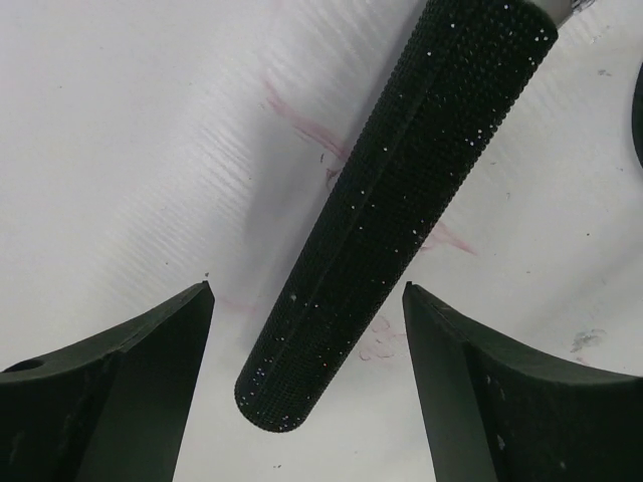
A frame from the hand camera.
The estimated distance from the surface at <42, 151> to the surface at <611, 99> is 230 millimeters.
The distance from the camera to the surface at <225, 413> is 225 millimeters.
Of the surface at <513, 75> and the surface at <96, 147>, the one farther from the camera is the surface at <96, 147>.
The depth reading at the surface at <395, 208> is 132 millimeters.
